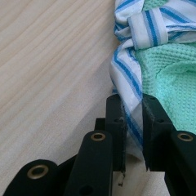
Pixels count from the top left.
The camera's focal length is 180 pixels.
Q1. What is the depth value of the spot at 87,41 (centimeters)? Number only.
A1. 13.7

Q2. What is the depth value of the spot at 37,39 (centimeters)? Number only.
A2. 14.0

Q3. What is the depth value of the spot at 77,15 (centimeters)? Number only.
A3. 14.7

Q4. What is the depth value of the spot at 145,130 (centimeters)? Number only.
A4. 8.0

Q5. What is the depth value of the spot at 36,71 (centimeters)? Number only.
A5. 13.0

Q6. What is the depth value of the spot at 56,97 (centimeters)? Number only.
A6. 12.2

